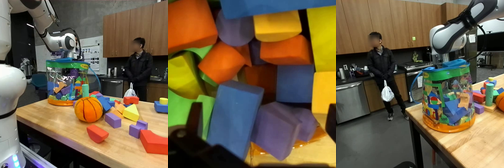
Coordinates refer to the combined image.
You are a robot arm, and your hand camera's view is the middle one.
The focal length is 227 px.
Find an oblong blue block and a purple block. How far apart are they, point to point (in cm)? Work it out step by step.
Oblong blue block: pixel (236, 111), depth: about 20.3 cm
Purple block: pixel (274, 128), depth: about 20.7 cm
Difference in the image plane: about 3.9 cm
Depth difference = 20.7 - 20.3 = 0.4 cm
Straight-line distance = sqrt(difference in the image plane^2 + depth difference^2) = sqrt(3.9^2 + 0.4^2) = 3.9 cm
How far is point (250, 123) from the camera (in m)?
0.201
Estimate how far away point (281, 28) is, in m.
0.181
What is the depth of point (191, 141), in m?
0.108
